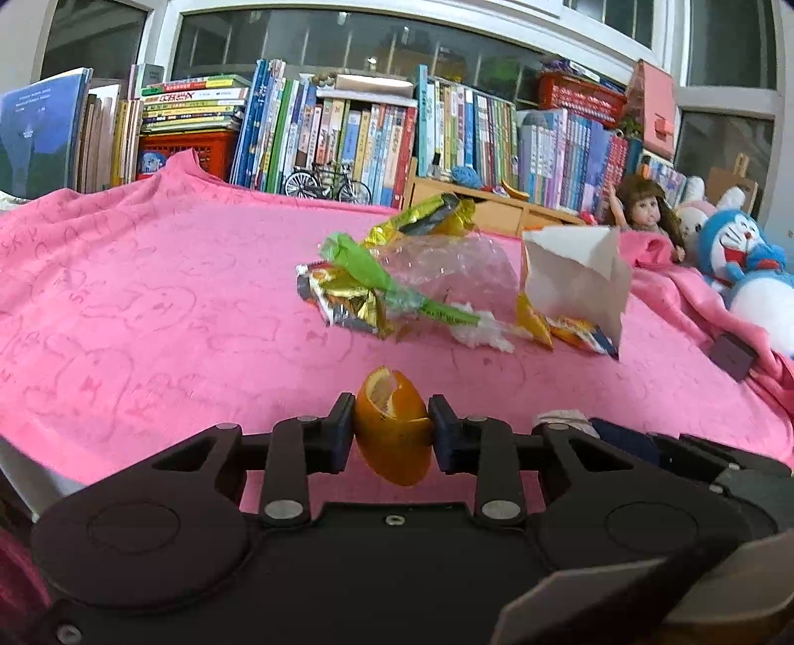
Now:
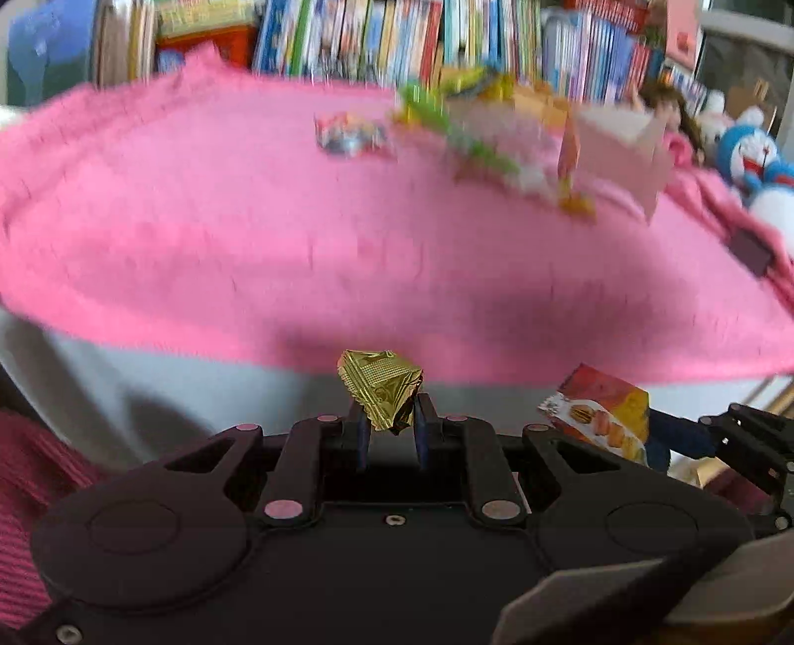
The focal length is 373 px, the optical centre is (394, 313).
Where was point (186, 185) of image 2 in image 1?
[133, 334]
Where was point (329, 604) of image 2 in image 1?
on the gripper
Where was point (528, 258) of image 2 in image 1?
hidden
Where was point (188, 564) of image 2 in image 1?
on the gripper
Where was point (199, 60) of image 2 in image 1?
[177, 162]
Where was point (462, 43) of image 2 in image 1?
[437, 153]
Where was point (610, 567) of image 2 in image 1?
on the gripper
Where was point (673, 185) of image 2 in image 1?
[651, 292]
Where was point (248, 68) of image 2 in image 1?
[226, 175]
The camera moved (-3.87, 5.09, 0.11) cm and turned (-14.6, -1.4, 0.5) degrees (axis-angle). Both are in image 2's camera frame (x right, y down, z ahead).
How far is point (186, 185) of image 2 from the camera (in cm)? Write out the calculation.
Match in image 1: (133, 334)
Lens distortion: too large to triangulate
Depth by eye ~ 22.5 cm
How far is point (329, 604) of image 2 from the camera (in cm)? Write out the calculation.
Match in image 1: it moves with the camera, so can't triangulate
Depth by eye ~ 3.8 cm
